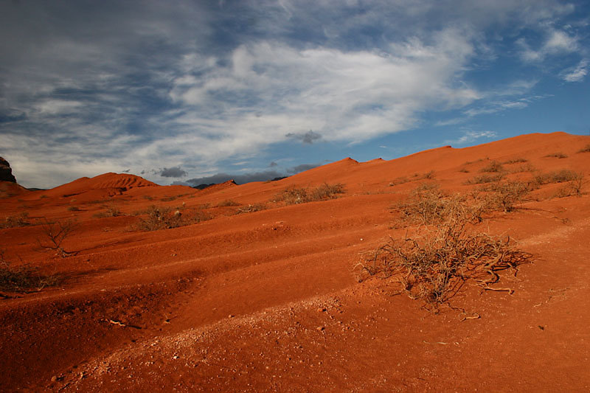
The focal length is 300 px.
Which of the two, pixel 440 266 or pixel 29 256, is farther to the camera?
pixel 29 256

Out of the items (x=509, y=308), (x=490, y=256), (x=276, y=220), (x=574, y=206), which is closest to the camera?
(x=509, y=308)

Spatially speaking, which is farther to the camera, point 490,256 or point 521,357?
point 490,256

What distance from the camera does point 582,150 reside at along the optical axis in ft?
74.1

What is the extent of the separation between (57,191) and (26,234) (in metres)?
39.6

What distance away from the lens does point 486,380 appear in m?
2.77

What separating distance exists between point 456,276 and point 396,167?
3137 centimetres

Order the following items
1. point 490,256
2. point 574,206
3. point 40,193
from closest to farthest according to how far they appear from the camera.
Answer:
point 490,256
point 574,206
point 40,193

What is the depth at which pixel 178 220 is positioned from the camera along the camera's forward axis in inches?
572

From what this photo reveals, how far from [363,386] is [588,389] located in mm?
1788

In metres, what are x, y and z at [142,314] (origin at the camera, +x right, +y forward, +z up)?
(-2.58, 5.10, -2.00)

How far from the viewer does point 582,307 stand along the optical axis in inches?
147

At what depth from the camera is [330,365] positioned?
323 cm

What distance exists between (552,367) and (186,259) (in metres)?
8.08

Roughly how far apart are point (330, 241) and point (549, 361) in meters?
6.52

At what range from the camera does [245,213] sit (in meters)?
14.7

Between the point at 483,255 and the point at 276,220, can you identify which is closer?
the point at 483,255

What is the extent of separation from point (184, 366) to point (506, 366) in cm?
328

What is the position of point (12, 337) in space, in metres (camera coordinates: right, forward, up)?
(-3.64, 3.89, -1.82)

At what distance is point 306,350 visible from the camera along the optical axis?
352 centimetres

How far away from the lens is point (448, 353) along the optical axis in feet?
10.8

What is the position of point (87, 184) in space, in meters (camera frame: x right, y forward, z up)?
(-33.60, 48.81, 1.91)

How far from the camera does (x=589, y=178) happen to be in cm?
1479
